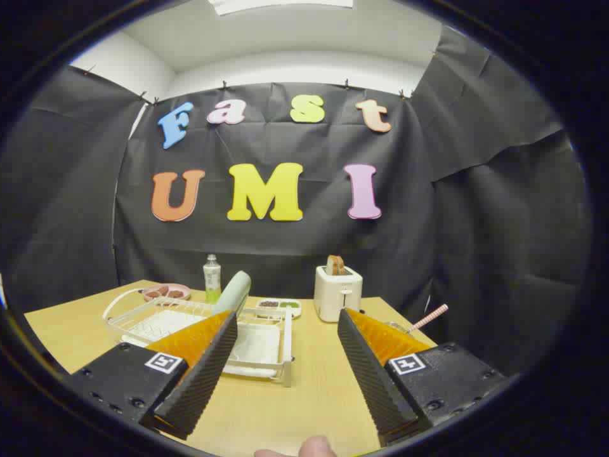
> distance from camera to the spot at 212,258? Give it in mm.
643 millimeters
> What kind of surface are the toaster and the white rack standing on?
A light wooden table
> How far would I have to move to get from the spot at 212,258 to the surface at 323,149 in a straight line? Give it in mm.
776 millimeters
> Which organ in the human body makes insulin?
The pancreas
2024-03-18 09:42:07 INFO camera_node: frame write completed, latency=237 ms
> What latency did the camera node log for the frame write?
The camera node logged a latency of 237 ms.
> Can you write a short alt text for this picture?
A gripper's view of a toaster, a white rack and a bottle, with colourful letters hanging on a dark backdrop.
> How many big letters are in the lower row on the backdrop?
Three
